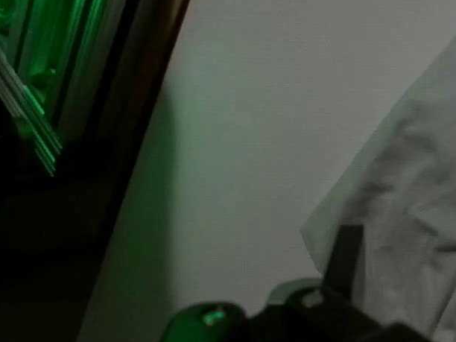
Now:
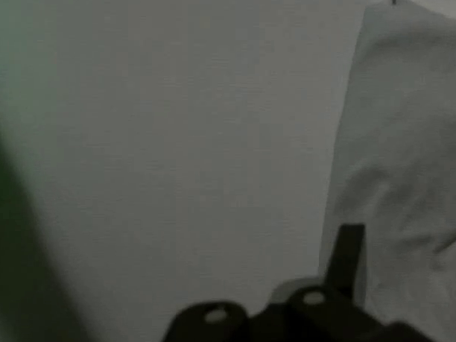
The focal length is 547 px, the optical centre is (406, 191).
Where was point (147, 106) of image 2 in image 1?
hidden
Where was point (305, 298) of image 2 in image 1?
on the gripper
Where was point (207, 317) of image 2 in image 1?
on the gripper
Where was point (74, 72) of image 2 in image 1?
[267, 226]
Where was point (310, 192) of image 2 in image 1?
out of view
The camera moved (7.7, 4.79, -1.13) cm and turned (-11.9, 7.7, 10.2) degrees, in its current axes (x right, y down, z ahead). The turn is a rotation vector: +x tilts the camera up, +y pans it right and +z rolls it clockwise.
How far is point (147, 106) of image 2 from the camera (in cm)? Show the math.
Match in image 1: hidden, so can't triangulate
Estimated depth ≈ 34.3 cm
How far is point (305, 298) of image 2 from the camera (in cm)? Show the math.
Match in image 1: it moves with the camera, so can't triangulate
Estimated depth ≈ 11.5 cm
